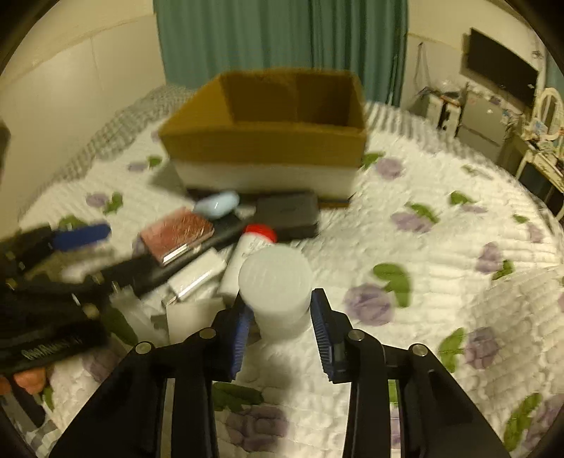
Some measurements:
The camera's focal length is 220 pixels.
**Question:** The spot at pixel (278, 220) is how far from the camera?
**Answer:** 8 inches

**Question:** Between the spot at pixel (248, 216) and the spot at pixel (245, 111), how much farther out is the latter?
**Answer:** 3 inches

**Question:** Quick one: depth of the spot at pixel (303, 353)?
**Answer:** 6 inches

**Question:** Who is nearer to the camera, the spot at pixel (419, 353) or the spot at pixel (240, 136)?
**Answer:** the spot at pixel (419, 353)

